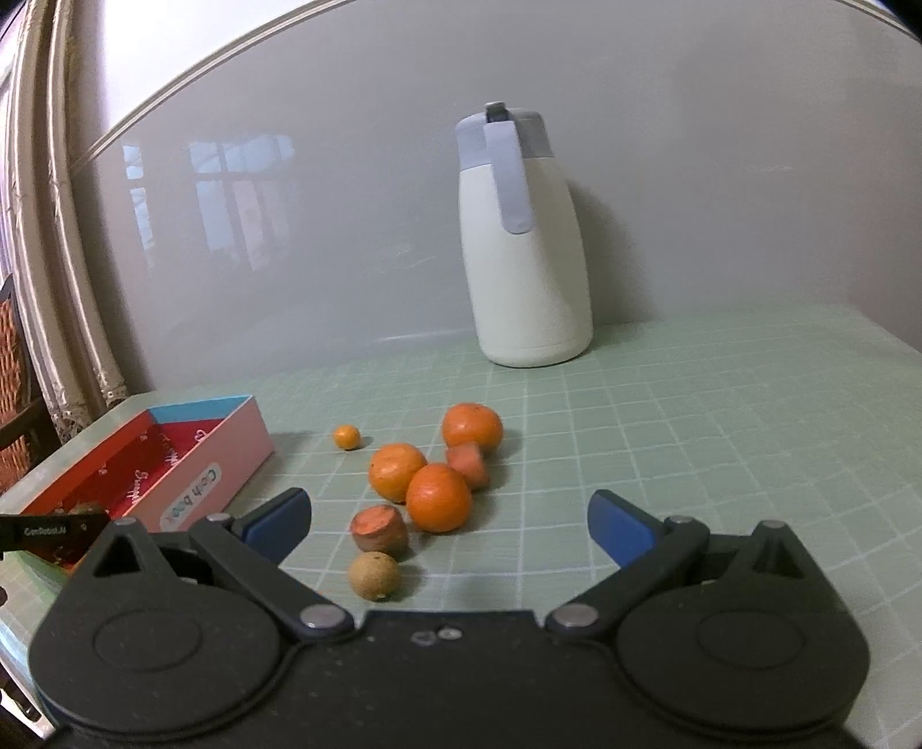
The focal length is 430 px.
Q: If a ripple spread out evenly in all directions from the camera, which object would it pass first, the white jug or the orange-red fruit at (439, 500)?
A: the orange-red fruit
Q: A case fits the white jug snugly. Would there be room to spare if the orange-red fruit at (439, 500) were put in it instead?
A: yes
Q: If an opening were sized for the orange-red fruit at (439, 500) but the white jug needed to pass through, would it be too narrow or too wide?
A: too narrow
